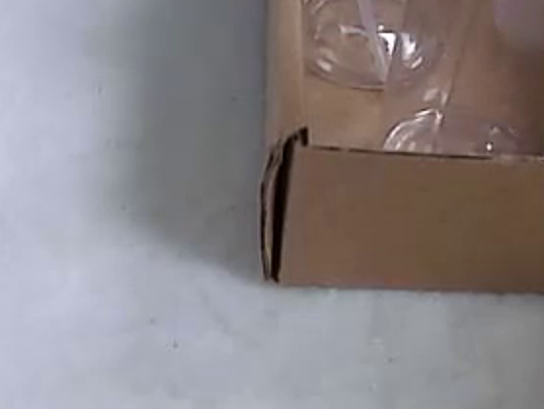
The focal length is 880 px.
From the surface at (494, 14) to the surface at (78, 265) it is 0.132 metres.
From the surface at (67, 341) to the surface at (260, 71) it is 0.087 metres.
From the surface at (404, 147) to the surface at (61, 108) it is 0.088 metres.
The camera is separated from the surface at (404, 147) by 0.229 metres.
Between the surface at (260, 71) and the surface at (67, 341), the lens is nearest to the surface at (67, 341).
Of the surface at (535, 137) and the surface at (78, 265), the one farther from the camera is the surface at (535, 137).
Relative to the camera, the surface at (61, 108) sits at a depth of 0.225 metres.
